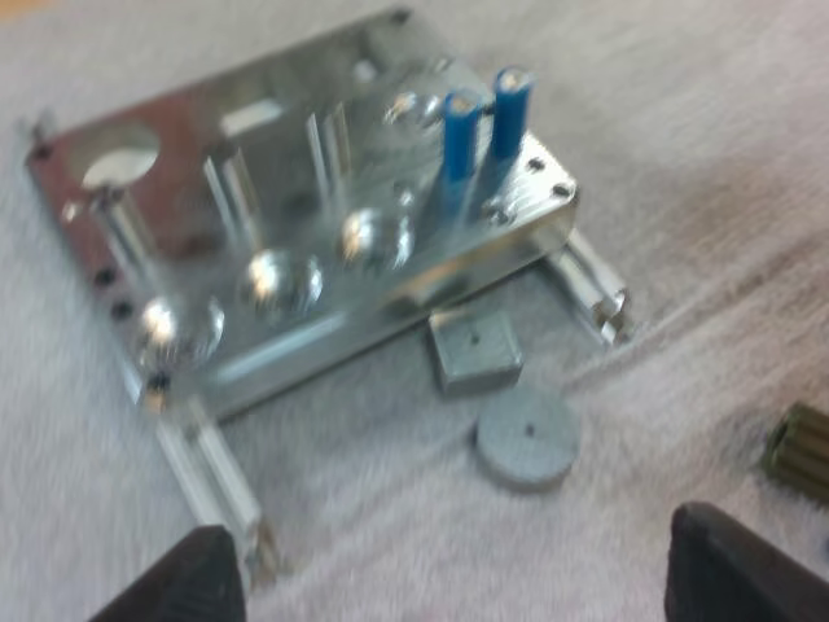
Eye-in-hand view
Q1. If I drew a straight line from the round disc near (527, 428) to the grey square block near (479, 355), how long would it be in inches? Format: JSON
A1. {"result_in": 1.8}

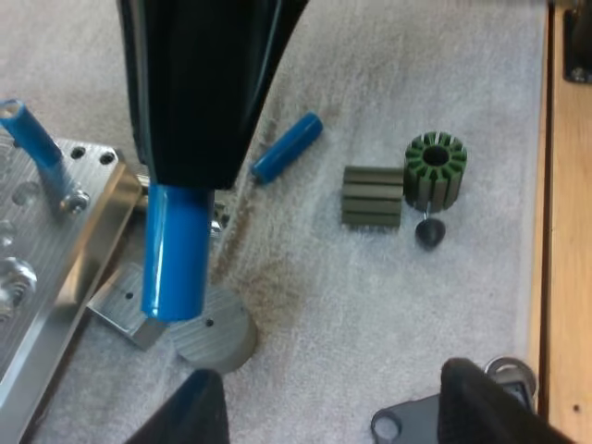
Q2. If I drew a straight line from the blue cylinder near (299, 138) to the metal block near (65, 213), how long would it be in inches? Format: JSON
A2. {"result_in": 6.8}

